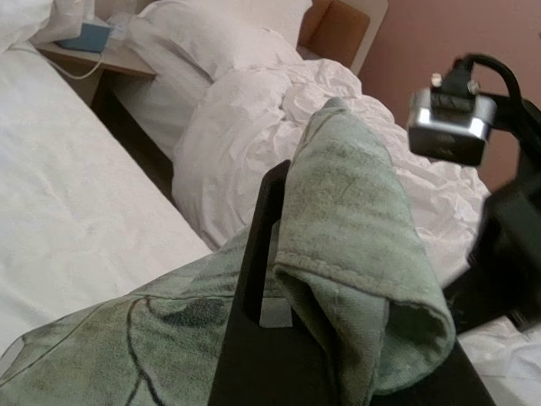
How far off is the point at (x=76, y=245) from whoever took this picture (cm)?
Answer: 61.3 cm.
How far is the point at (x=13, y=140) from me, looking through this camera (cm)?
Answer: 74.1 cm.
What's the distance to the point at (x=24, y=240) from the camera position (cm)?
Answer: 57.8 cm.
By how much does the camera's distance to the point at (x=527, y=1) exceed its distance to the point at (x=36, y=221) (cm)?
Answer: 145.3 cm.
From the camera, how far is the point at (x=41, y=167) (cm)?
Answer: 71.8 cm.
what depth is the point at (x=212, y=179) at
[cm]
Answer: 125.0 cm.
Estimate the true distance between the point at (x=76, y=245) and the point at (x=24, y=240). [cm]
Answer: 6.0 cm.
